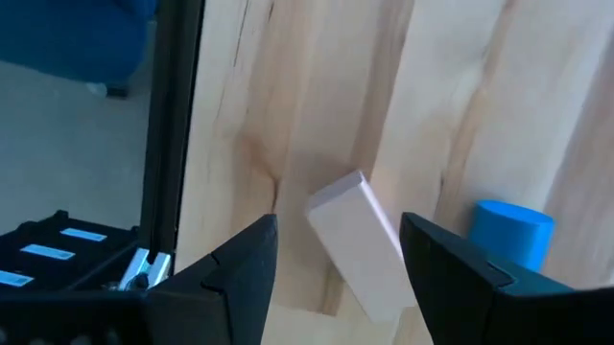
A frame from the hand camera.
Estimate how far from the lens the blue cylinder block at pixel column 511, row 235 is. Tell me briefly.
The depth of the blue cylinder block at pixel column 511, row 235 is 5.3 inches.
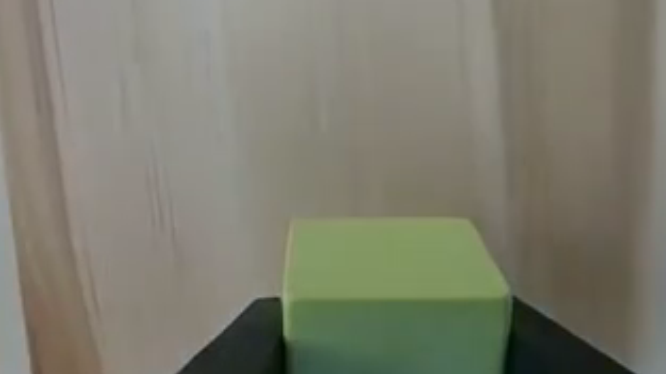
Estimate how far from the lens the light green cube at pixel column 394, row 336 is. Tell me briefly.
The depth of the light green cube at pixel column 394, row 336 is 3.4 inches.
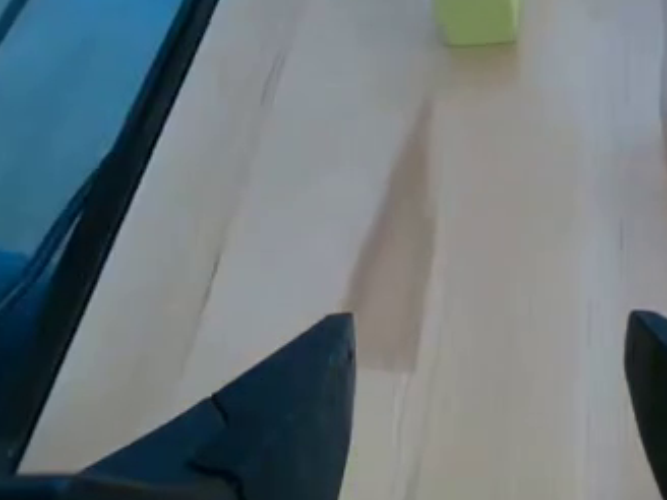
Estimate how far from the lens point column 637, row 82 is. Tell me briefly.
The depth of point column 637, row 82 is 9.2 inches.
